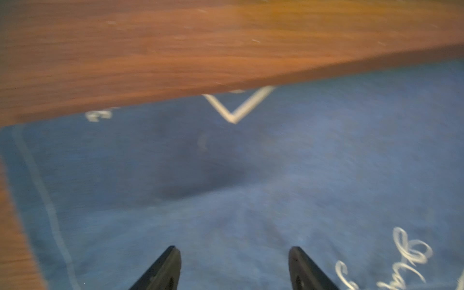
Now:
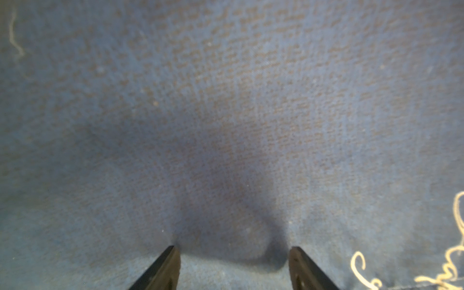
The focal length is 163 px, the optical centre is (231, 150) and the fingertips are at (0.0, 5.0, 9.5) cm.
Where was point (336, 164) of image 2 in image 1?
[327, 205]
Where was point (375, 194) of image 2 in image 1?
[349, 225]
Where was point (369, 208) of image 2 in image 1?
[346, 233]
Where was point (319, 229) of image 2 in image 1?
[317, 244]
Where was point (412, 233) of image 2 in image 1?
[373, 252]
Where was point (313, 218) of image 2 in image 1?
[314, 236]
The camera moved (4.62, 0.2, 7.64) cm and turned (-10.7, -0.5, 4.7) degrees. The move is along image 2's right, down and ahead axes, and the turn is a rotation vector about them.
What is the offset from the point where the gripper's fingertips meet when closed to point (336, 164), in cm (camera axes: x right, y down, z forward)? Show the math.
Same point in image 1: (327, 205)
Lens distortion: small
Corrected for the turn = (327, 205) rotated by (10.7, 0.5, -4.7) degrees = (328, 165)
Parallax in x = 328 − 336 = -8 px, too small to triangulate
Depth ≈ 8.4 cm
Right of the camera = (x − centre x) × depth / focal length = (336 − 231) × 8.4 / 163 = 5.4 cm
Down from the camera = (y − centre y) × depth / focal length = (164 − 150) × 8.4 / 163 = 0.7 cm
Offset = (right, down, depth) − fingertips = (5.4, 0.7, 8.4) − (0.0, 5.0, 9.5) = (5.4, -4.3, -1.1) cm
Between the fingers? no
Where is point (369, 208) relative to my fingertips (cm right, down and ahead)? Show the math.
Same point in image 1: (346, 233)
Lens distortion: small, but non-square pixels can throw off triangulation
Depth ≈ 9.4 cm
Right of the camera ≈ 8.0 cm
Down from the camera ≈ 3.1 cm
Offset = (right, down, depth) − fingertips = (8.0, 3.1, 9.4) − (0.0, 5.0, 9.5) = (8.0, -1.9, -0.1) cm
Between the fingers? no
